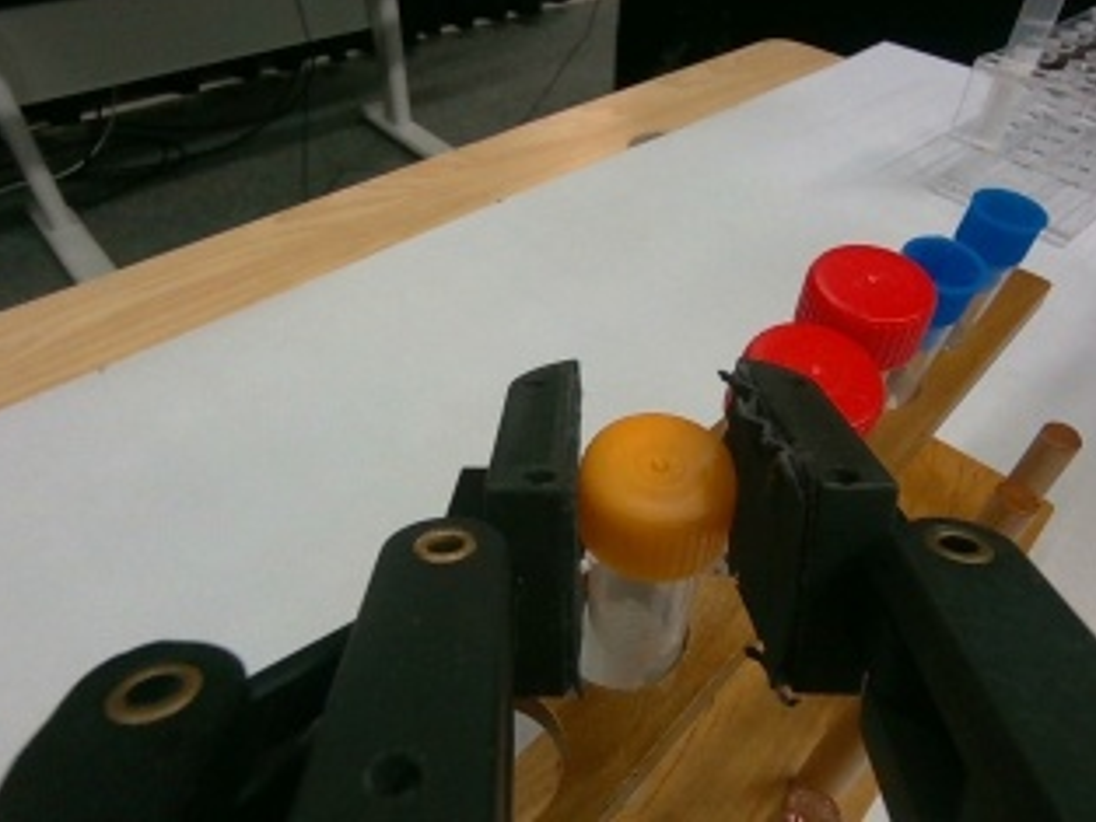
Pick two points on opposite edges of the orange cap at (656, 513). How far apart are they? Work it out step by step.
True size: about 2.0 cm
Edges: (656, 414), (656, 578)
Apparent size = 578 - 414 = 164 px
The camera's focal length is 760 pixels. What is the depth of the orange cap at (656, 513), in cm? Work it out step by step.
Depth = focal length * true size / apparent size = 760 * 2.0 / 164 = 9.3 cm
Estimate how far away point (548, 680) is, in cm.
8.1
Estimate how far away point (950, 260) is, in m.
0.148
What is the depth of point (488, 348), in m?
0.311
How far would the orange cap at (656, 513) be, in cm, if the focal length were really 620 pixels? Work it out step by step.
Depth = focal length * true size / apparent size = 620 * 2.0 / 164 = 7.6 cm
